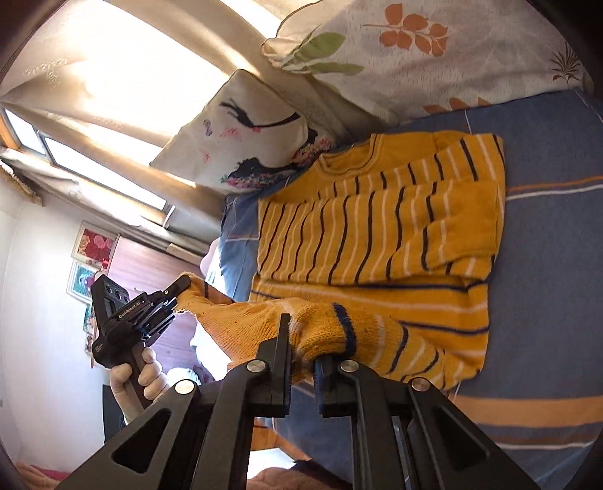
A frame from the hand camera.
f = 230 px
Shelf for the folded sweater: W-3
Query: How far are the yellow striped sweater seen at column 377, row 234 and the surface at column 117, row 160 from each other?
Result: roughly 30.7 inches
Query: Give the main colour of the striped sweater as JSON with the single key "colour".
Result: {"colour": "mustard yellow"}
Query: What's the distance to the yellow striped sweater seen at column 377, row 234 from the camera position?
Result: About 10.2 inches from the camera.
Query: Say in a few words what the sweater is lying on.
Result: on the bed cover
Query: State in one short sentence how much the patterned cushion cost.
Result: The photo doesn't show what the cushion cost, so I can't tell.
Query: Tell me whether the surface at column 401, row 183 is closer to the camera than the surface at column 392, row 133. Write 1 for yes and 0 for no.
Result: 1
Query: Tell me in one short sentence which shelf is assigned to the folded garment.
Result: The folded sweater goes on shelf W-3.
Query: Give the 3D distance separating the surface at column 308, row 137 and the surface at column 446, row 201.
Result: 11.8 inches
